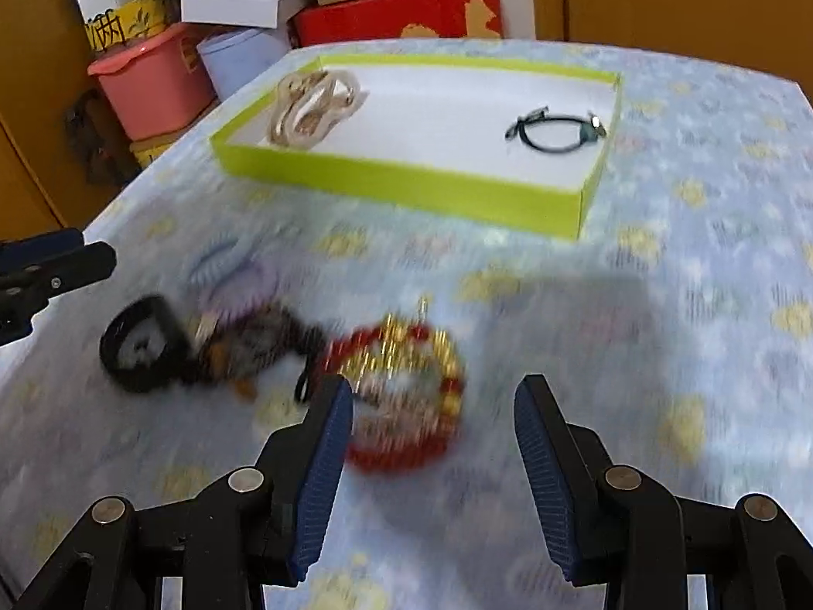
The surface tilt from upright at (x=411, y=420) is 80 deg.
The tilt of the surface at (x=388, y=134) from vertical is 90 deg.
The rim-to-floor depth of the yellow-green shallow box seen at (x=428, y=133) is 3.0 cm.
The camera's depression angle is 49 deg.
